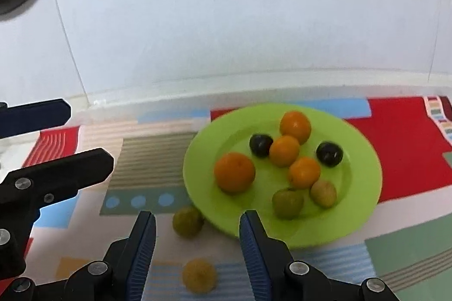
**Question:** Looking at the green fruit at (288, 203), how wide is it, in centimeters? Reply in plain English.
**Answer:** The green fruit at (288, 203) measures 3 cm across.

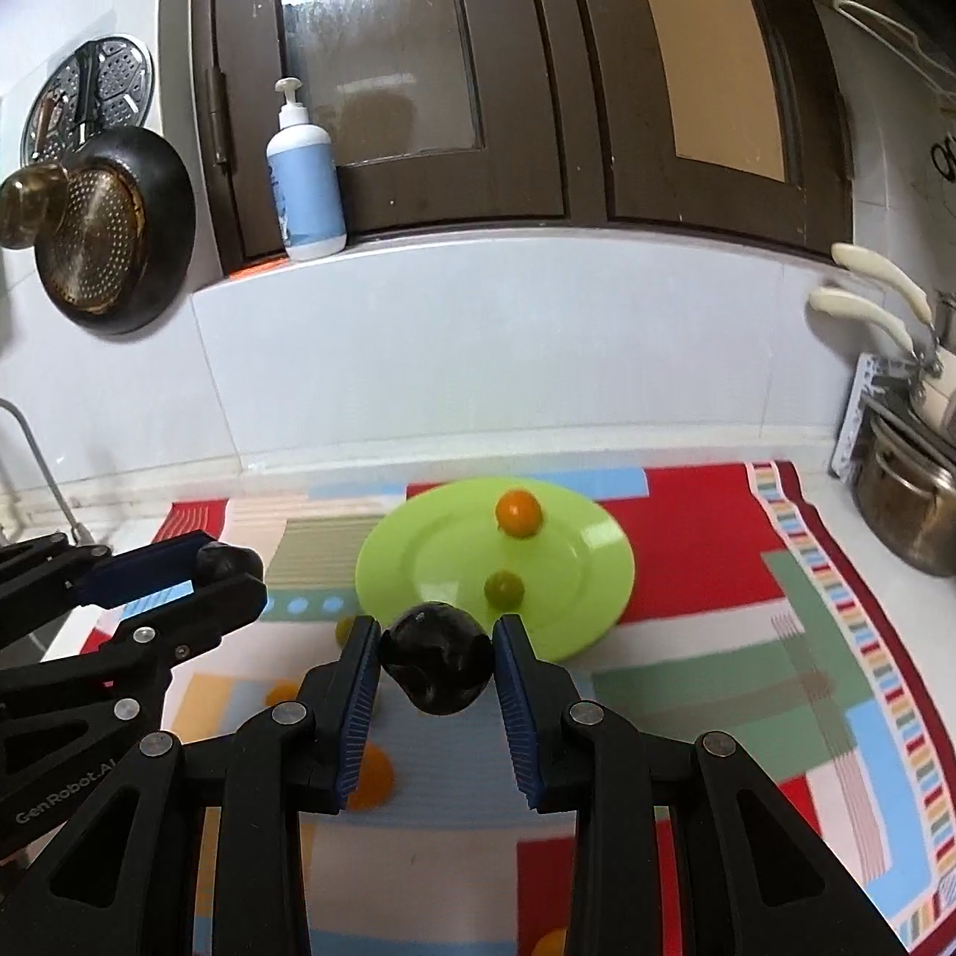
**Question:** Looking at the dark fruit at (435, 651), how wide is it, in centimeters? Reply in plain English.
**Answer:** The dark fruit at (435, 651) measures 3 cm across.

